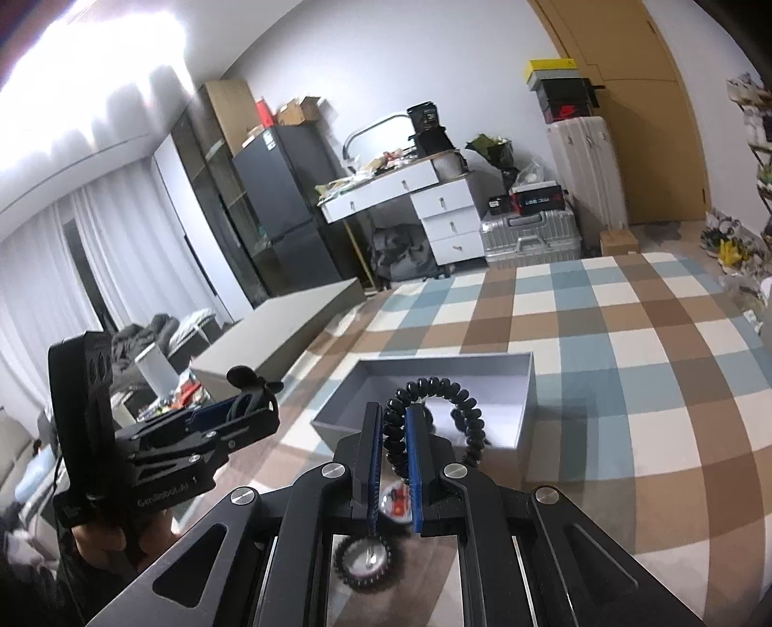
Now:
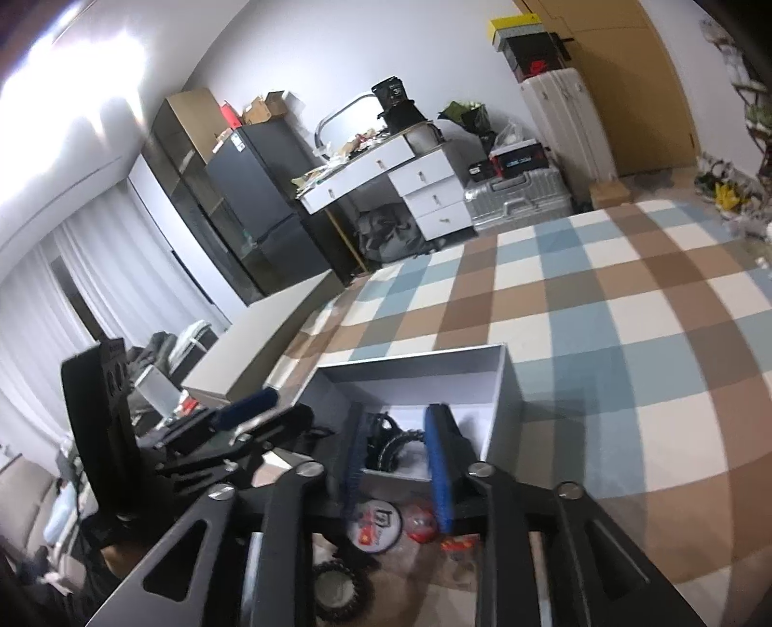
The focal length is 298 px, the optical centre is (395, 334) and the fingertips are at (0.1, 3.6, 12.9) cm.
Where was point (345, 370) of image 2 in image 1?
[383, 365]
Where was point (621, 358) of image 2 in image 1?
[617, 378]
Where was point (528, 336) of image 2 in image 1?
[541, 355]
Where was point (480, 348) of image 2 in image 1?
[512, 355]
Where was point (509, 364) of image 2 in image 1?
[533, 373]
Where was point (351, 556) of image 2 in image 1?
[384, 526]
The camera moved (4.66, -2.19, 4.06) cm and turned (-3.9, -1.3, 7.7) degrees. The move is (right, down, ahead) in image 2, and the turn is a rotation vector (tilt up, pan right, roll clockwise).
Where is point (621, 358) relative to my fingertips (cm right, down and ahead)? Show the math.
Same point in image 1: (617, 378)
Lens distortion: too large to triangulate
Estimated depth ≈ 18.6 cm
Right of the camera ≈ 18.0 cm
Down from the camera ≈ 1.9 cm
From the fingertips = (right, down, depth) - fingertips = (18.0, 1.9, 18.6) - (0.1, 3.6, 12.9) = (17.9, -1.7, 5.7) cm
Between the fingers? no
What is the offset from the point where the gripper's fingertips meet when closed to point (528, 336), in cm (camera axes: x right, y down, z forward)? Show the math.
Same point in image 1: (541, 355)
Lens distortion: too large to triangulate
Estimated depth ≈ 26.3 cm
Right of the camera ≈ 12.7 cm
Down from the camera ≈ 0.2 cm
From the fingertips = (right, down, depth) - fingertips = (12.7, 0.2, 26.3) - (0.1, 3.6, 12.9) = (12.6, -3.4, 13.4) cm
Between the fingers? no
